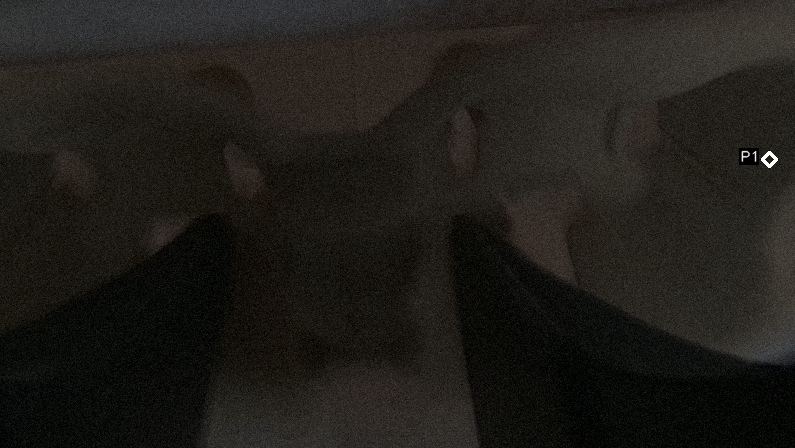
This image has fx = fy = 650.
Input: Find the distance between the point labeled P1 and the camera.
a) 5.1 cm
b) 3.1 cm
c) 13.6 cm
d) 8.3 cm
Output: c) 13.6 cm
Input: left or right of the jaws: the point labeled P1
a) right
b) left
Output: a) right
